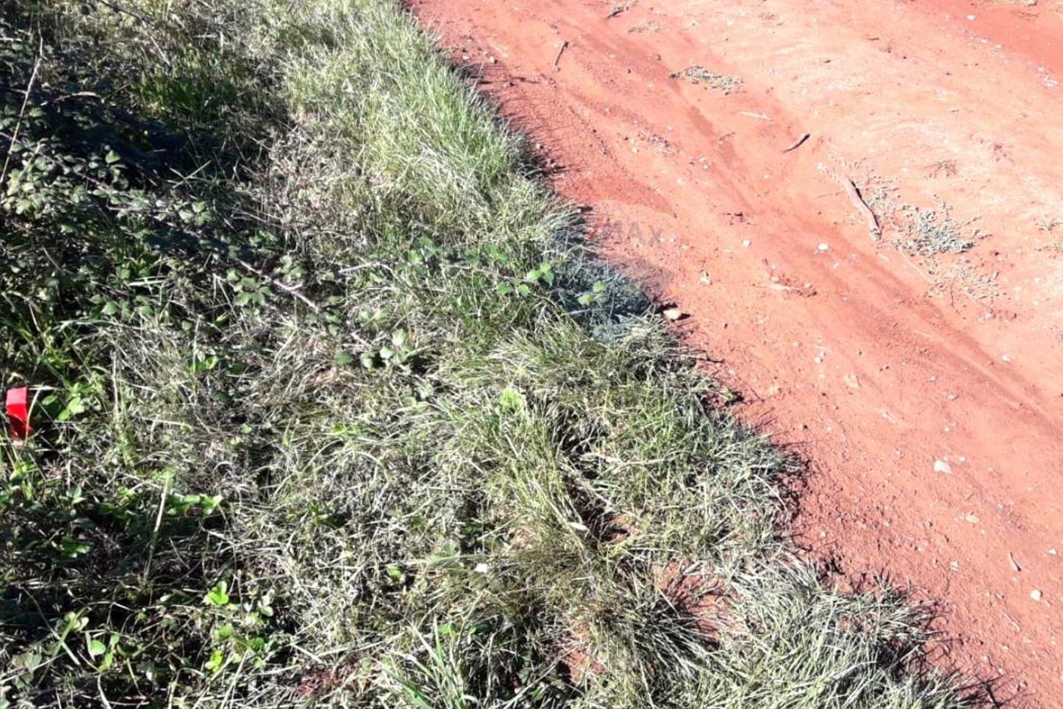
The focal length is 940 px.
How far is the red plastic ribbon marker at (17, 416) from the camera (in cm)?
269.7
